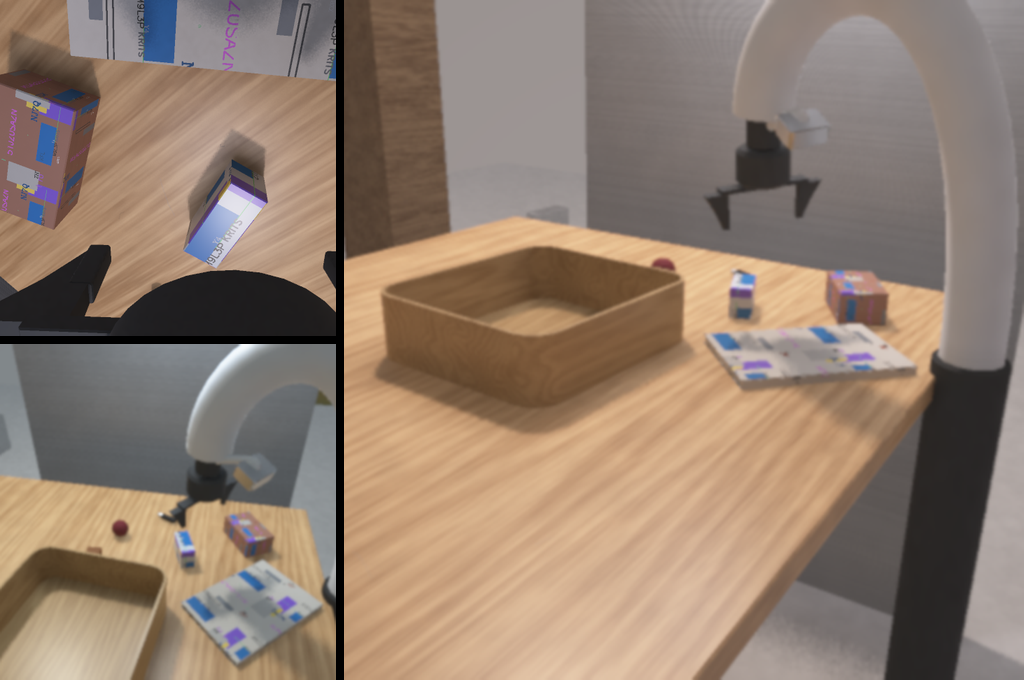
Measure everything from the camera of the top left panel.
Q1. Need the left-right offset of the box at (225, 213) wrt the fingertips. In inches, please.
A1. Right 0.5 inches.

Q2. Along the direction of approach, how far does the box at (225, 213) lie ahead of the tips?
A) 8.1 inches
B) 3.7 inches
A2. B) 3.7 inches

